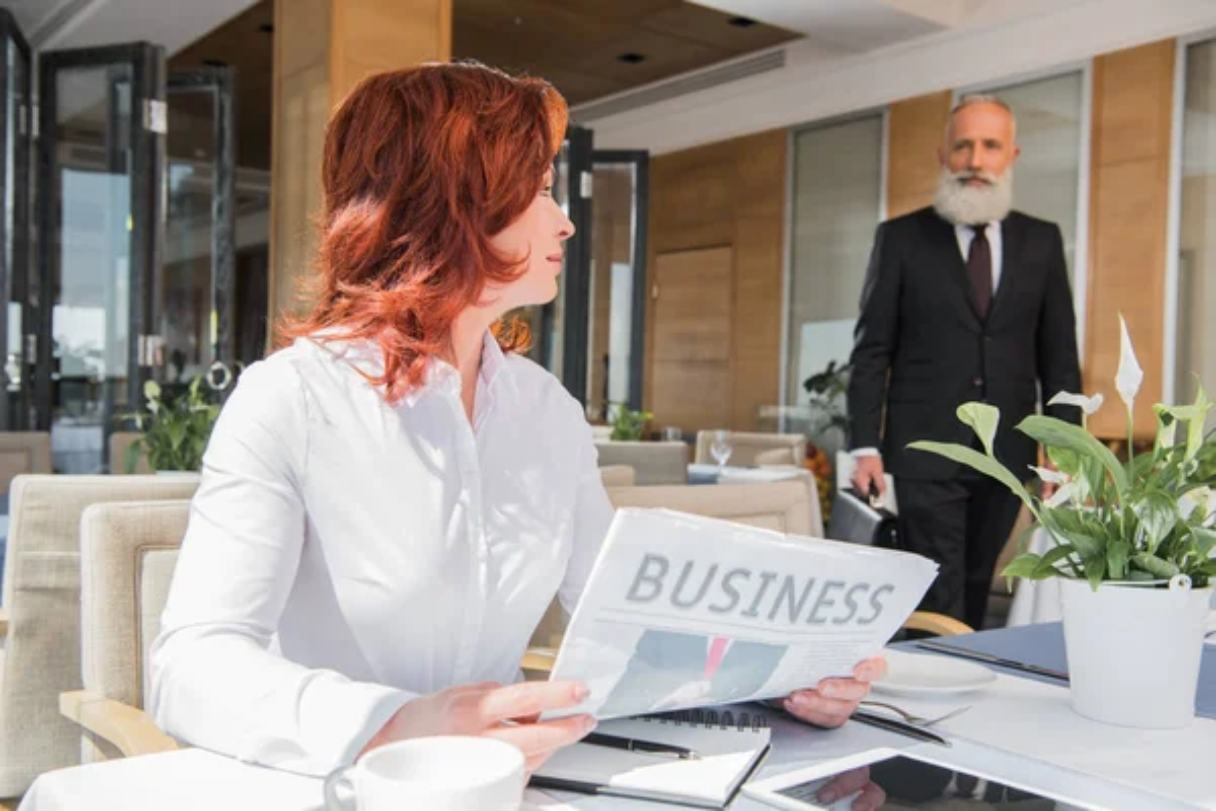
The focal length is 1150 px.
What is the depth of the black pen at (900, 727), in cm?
93.9
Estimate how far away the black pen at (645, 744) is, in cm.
82.8
